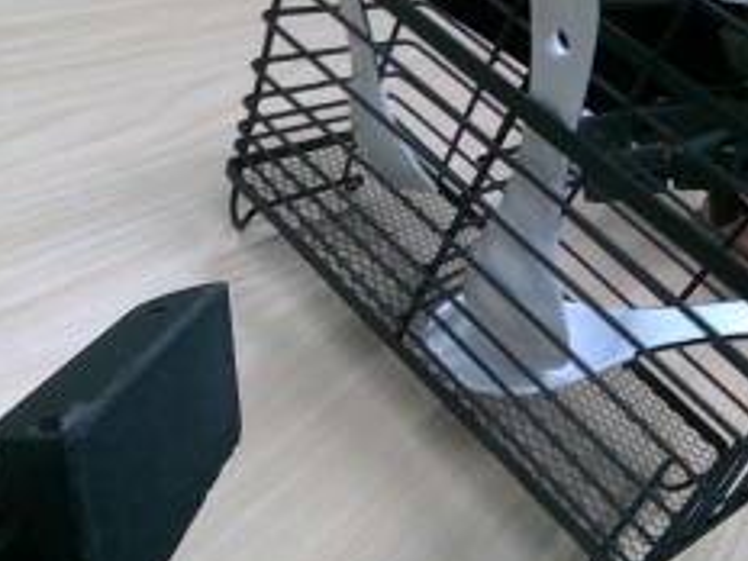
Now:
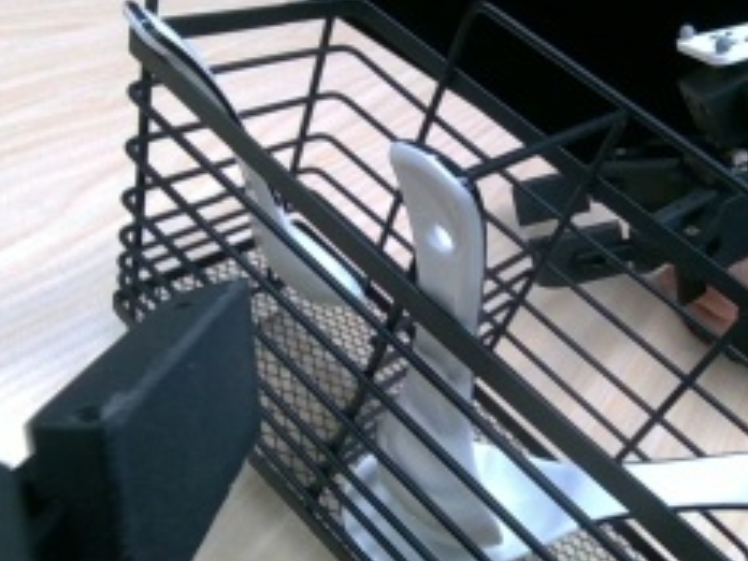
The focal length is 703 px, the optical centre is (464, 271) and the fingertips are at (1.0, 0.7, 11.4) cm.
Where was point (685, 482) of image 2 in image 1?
[726, 316]
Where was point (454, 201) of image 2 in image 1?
out of view
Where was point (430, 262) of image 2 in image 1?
[545, 70]
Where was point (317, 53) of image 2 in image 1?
out of view
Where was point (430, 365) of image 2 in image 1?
[531, 171]
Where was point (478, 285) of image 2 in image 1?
[583, 93]
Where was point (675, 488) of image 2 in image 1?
[719, 321]
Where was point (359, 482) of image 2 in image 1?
[441, 320]
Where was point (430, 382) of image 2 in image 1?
[531, 182]
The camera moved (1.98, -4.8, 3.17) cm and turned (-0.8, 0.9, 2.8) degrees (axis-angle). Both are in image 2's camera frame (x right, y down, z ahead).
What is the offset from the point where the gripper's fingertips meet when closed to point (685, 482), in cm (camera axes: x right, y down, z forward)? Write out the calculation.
In image 1: (726, 316)
Lens distortion: small
Corrected for the turn = (726, 316) rotated by (0.8, -0.9, -2.8) degrees = (715, 293)
Shift in y = 293 - 482 = -189 px
Pixels from centre = 293 - 271 = 22 px
Depth = (focal length · move down - pixels from centre · move ahead) / shift = (703 · (-4.8) - 22 · 3.17) / (-189) = (-3374.4 - 69.74) / (-189) = -3444.14 / (-189) = 18.2 cm
Right of the camera = (x - centre x) · depth / focal length = (685 - 464) · 18.2 / 703 = 5.7 cm
Down from the camera = (y - centre y) · depth / focal length = (482 - 271) · 18.2 / 703 = 5.5 cm
Offset = (right, down, depth) - fingertips = (5.7, 5.5, 18.2) - (1.0, 0.7, 11.4) = (4.7, 4.8, 6.8) cm
Would closing now pinch that exact spot? no
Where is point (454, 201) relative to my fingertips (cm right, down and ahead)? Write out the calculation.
In image 1: out of view, so can't triangulate
Depth ≈ 10.9 cm
Right of the camera = (x - centre x) · depth / focal length = (454 - 464) · 10.9 / 703 = -0.2 cm
Down from the camera = (y - centre y) · depth / focal length = (201 - 271) · 10.9 / 703 = -1.1 cm
Offset = (right, down, depth) - fingertips = (-0.2, -1.1, 10.9) - (1.0, 0.7, 11.4) = (-1.2, -1.8, -0.5) cm
Would closing now pinch that exact spot? no
